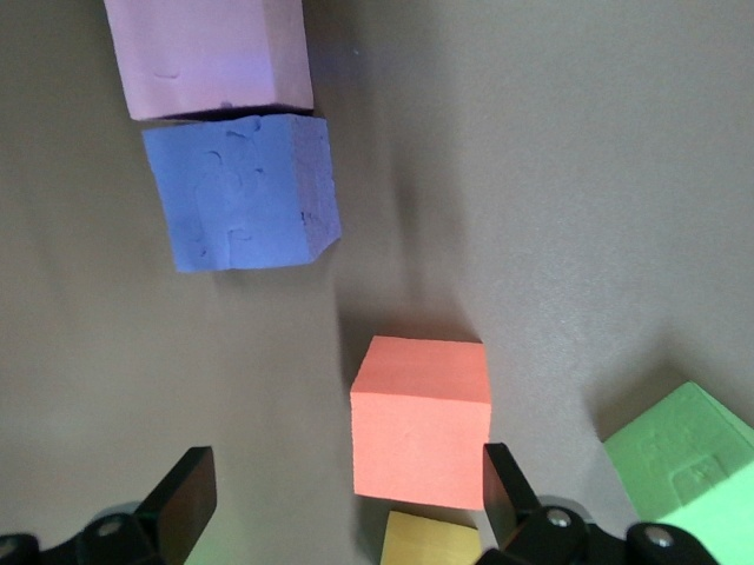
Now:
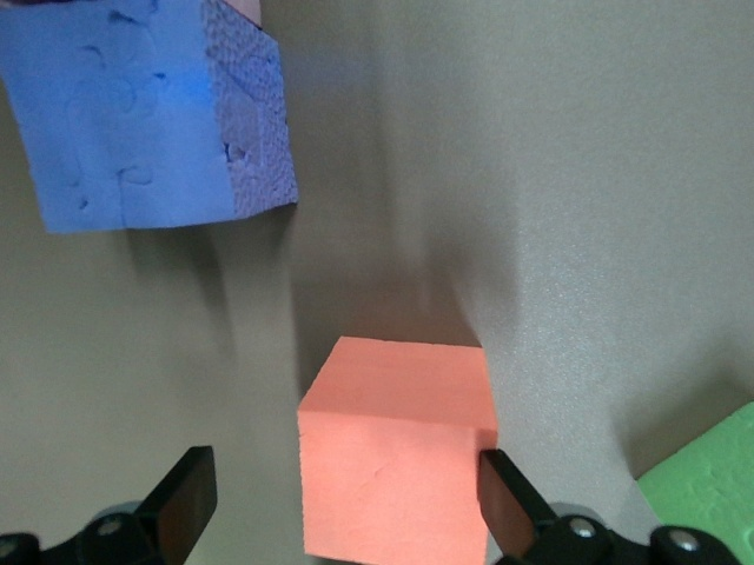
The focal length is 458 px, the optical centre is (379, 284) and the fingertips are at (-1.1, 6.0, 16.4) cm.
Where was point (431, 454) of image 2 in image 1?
[445, 421]
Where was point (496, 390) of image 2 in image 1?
[494, 375]
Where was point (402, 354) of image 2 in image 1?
[421, 349]
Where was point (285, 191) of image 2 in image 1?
[334, 232]
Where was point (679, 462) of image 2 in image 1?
[633, 428]
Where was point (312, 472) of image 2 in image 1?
[361, 435]
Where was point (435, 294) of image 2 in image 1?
[445, 303]
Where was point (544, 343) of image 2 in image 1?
[530, 339]
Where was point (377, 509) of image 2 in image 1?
[408, 459]
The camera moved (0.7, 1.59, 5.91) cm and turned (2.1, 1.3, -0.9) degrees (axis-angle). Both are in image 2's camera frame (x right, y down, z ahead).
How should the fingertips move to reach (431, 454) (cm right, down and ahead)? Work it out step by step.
Same point in image 1: (445, 421)
Lens distortion: small
Without the rotation = (445, 421) rotated by (-2.1, -1.3, 0.9) degrees = (433, 440)
Parallax in y = 440 − 454 = -14 px
Pixels from centre = 440 − 284 = 156 px
Depth = (focal length × move down − pixels from centre × move ahead) / parallax = (458 × 1.59 − 156 × 5.91) / (-14) = (728.22 − 921.96) / (-14) = -193.74 / (-14) = 13.8 cm
Right of the camera = (x − centre x) × depth / focal length = (431 − 379) × 13.8 / 458 = 1.6 cm
Down from the camera = (y − centre y) × depth / focal length = (454 − 284) × 13.8 / 458 = 5.1 cm
From the fingertips = (right, down, depth) − fingertips = (1.6, 5.1, 13.8) − (-1.1, 6.0, 16.4) = (2.7, -0.9, -2.6) cm
Between the fingers? maybe
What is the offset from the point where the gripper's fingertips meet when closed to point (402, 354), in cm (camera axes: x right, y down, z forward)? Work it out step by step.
Same point in image 1: (421, 349)
Lens distortion: small
Without the rotation = (421, 349) rotated by (-2.1, -1.3, 0.9) degrees = (410, 367)
Parallax in y = 367 − 354 = 13 px
Pixels from centre = 367 − 284 = 83 px
Depth = (focal length × move down − pixels from centre × move ahead) / parallax = (458 × 1.59 − 83 × 5.91) / 13 = (728.22 − 490.53) / 13 = 237.69 / 13 = 18.3 cm
Right of the camera = (x − centre x) × depth / focal length = (402 − 379) × 18.3 / 458 = 0.9 cm
Down from the camera = (y − centre y) × depth / focal length = (354 − 284) × 18.3 / 458 = 2.8 cm
From the fingertips = (right, down, depth) − fingertips = (0.9, 2.8, 18.3) − (-1.1, 6.0, 16.4) = (2.0, -3.2, 1.9) cm
Between the fingers? no
